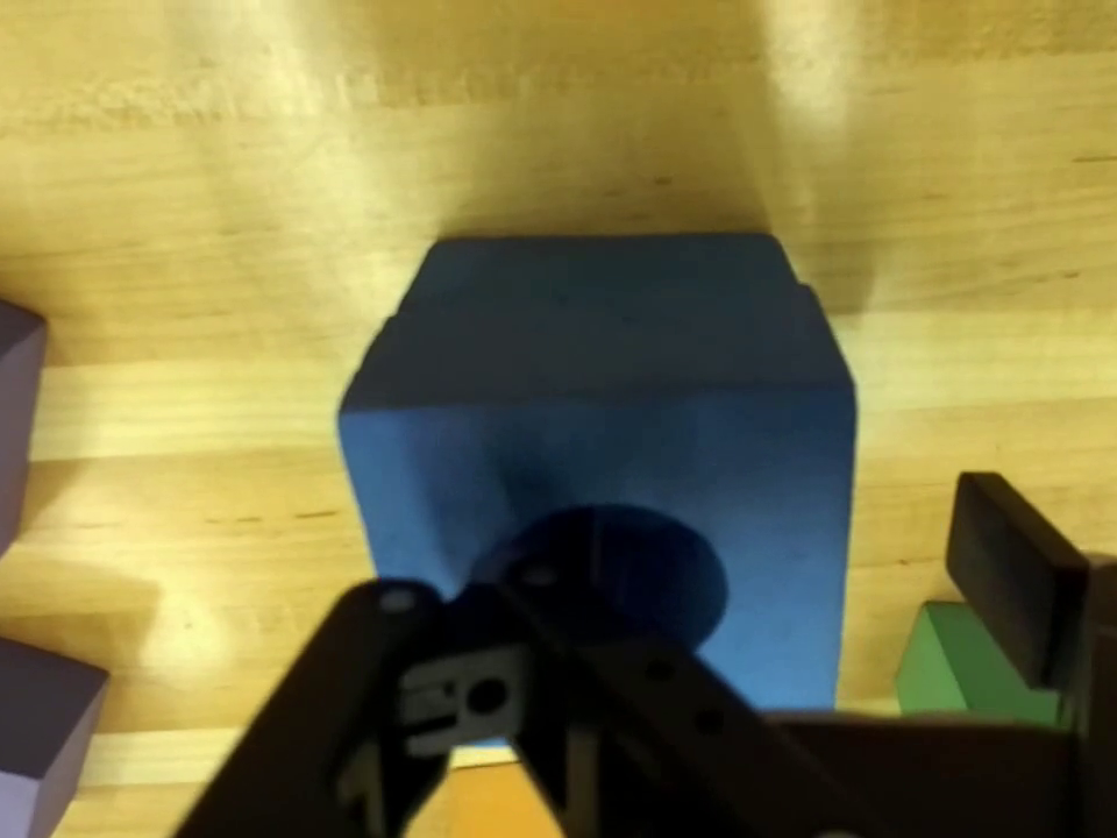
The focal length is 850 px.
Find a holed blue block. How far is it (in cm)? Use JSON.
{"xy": [600, 388], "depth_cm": 12.3}
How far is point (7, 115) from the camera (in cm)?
16.7
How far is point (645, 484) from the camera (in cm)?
12.7
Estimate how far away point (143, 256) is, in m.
0.183
